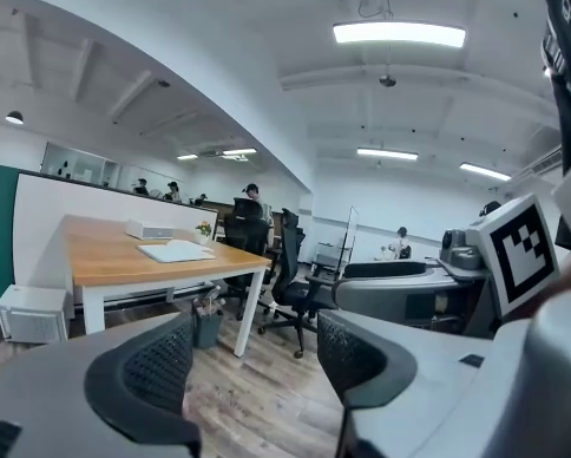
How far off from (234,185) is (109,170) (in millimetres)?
4102

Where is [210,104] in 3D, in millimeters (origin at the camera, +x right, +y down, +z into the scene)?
(-807, -1430, 1659)

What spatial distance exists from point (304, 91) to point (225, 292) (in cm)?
357.9

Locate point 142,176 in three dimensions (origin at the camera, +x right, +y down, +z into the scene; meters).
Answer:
(-4.695, -1.780, 4.635)

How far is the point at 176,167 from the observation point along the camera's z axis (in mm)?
5481

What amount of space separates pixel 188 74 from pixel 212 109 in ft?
1.720

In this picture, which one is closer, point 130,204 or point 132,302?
point 130,204

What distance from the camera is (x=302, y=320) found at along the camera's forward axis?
60.48 inches

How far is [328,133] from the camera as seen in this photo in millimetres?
4097

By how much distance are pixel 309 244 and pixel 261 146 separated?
127.53 inches

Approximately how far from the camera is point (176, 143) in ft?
17.164

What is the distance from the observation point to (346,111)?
3.200 metres

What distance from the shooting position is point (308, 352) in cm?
139.6

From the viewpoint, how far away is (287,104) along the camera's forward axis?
300.5cm

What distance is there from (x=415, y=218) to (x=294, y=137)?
375.4 centimetres

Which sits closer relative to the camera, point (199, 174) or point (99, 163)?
point (99, 163)

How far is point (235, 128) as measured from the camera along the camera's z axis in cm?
218.1

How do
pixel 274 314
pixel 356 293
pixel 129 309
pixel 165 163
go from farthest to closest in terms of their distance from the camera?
pixel 165 163
pixel 274 314
pixel 129 309
pixel 356 293

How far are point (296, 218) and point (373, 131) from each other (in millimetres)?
3330

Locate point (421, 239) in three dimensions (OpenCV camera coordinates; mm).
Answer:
(3620, 265, 4269)

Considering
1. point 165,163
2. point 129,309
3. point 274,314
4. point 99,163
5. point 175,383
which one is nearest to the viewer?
point 175,383

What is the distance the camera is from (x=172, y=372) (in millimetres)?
54

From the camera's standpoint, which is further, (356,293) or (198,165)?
(198,165)
